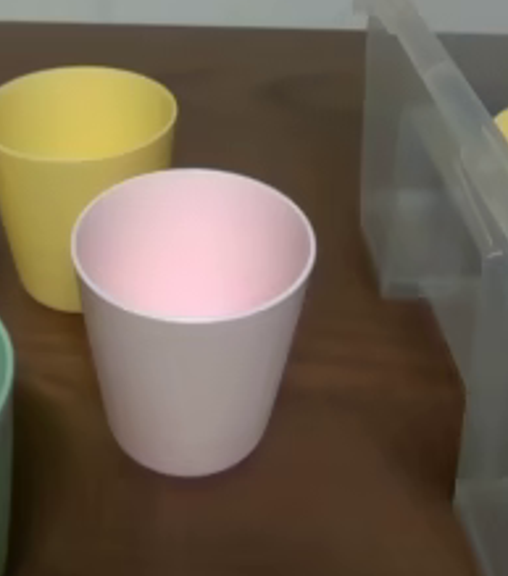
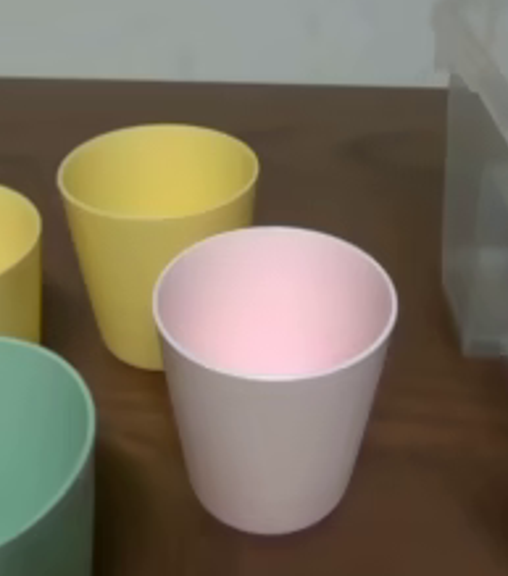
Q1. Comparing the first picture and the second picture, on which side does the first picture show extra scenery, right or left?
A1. right

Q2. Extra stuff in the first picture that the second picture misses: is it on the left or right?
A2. right

